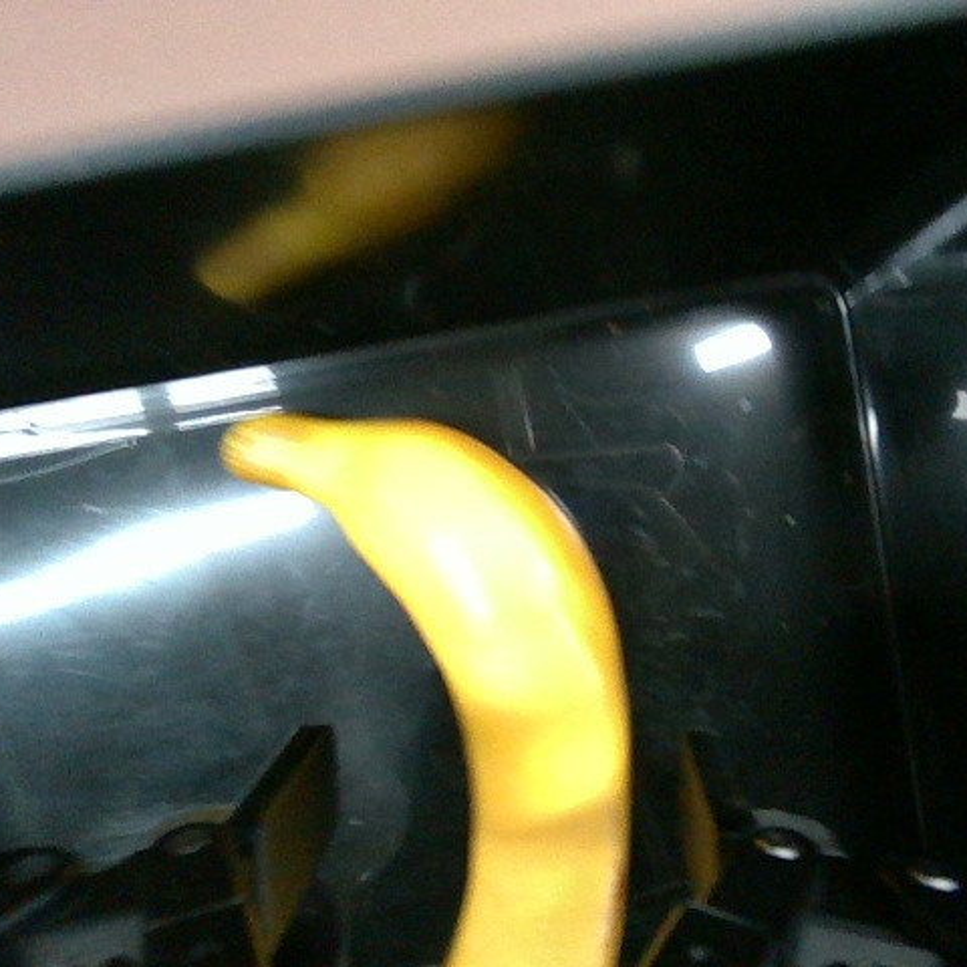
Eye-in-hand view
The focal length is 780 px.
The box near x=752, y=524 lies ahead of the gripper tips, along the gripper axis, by 26 mm.
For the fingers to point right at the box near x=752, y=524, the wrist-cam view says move up.
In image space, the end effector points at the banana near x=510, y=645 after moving up.
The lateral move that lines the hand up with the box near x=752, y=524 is 57 mm right.
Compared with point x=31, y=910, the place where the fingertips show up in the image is higher.
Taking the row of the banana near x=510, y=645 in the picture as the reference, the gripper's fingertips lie below it.
